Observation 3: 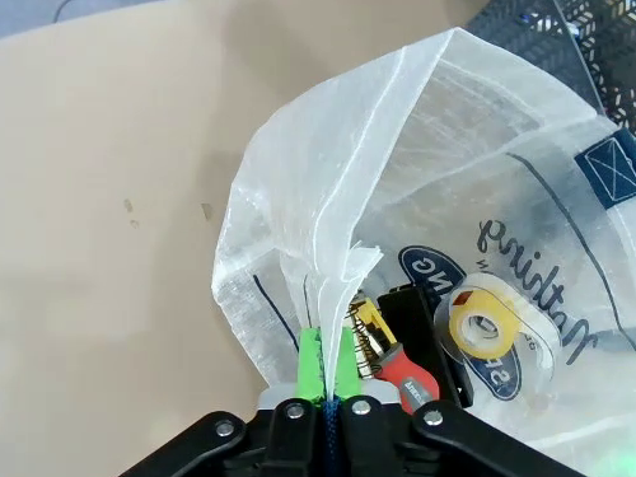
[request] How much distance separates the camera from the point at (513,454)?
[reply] The depth at the point at (513,454) is 8.6 centimetres.
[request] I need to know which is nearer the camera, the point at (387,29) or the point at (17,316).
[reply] Of the point at (387,29) and the point at (17,316), the shallower in depth is the point at (17,316).
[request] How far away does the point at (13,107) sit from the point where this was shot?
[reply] The point at (13,107) is at a depth of 30.2 centimetres.
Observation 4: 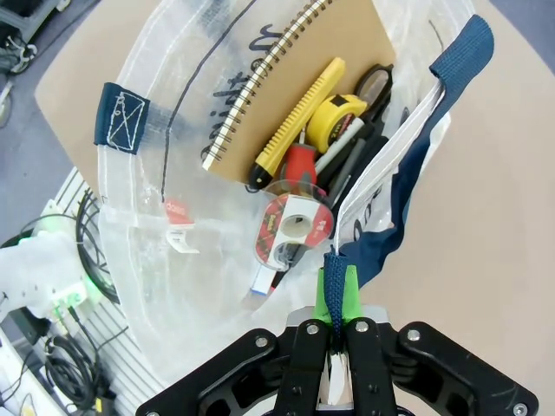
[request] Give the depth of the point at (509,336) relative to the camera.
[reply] The depth of the point at (509,336) is 32.5 centimetres.
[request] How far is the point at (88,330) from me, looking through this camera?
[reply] In camera coordinates, the point at (88,330) has a depth of 52.0 centimetres.
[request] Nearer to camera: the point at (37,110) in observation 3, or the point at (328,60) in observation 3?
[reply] Weighing the point at (37,110) in observation 3 against the point at (328,60) in observation 3 for camera distance, the nearer is the point at (37,110) in observation 3.
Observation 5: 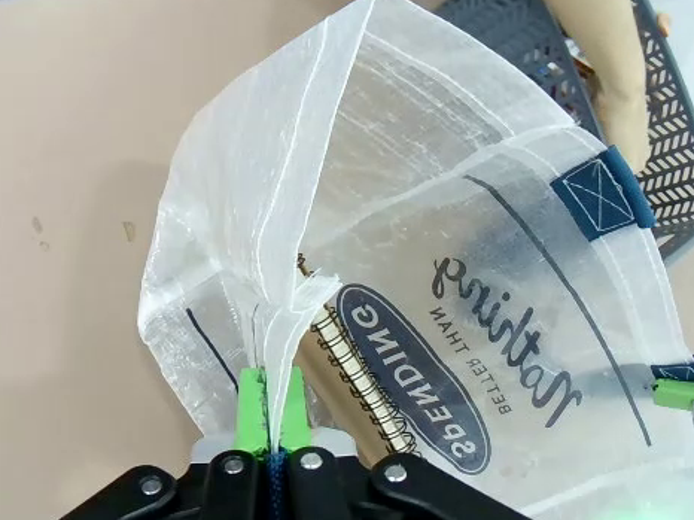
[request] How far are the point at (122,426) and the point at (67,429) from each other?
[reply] In the real scene, the point at (122,426) and the point at (67,429) are separated by 3.6 centimetres, point to point.
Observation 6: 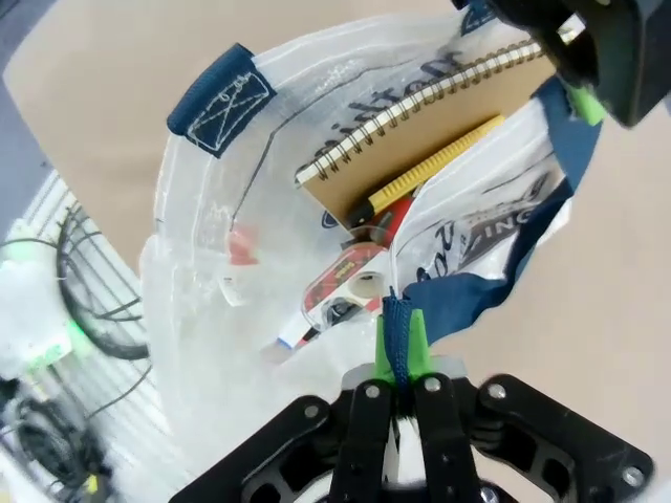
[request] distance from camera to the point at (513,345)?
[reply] In this image, the depth of the point at (513,345) is roughly 35.5 centimetres.
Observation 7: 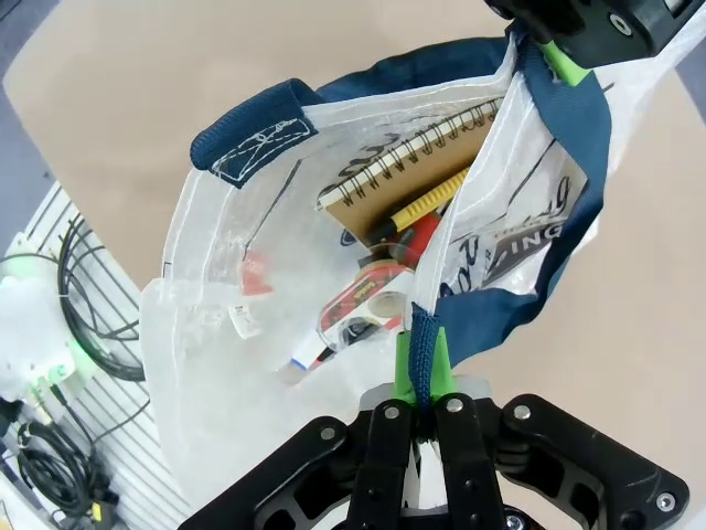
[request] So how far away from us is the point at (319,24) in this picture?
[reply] Measured from the camera, the point at (319,24) is 33.2 centimetres away.
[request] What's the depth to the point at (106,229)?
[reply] The estimated depth of the point at (106,229) from the camera is 33.9 centimetres.
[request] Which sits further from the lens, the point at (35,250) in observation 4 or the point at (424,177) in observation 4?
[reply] For the point at (424,177) in observation 4 versus the point at (35,250) in observation 4, the deeper object is the point at (35,250) in observation 4.
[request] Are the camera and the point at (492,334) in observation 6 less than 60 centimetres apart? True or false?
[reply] True.
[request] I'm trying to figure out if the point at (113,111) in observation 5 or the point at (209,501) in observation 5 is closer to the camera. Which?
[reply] Between the point at (209,501) in observation 5 and the point at (113,111) in observation 5, the nearer to the camera turns out to be the point at (209,501) in observation 5.
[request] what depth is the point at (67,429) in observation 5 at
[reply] The distance between the lens and the point at (67,429) in observation 5 is 28.9 centimetres.
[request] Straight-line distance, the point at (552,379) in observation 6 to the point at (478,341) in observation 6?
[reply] Straight-line distance, the point at (552,379) in observation 6 to the point at (478,341) in observation 6: 10.9 centimetres.
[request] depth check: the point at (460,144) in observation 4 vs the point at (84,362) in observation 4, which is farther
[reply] Of the point at (460,144) in observation 4 and the point at (84,362) in observation 4, the camera is farther from the point at (84,362) in observation 4.
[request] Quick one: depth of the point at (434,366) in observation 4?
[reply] From the lens, the point at (434,366) in observation 4 is about 8.2 centimetres away.
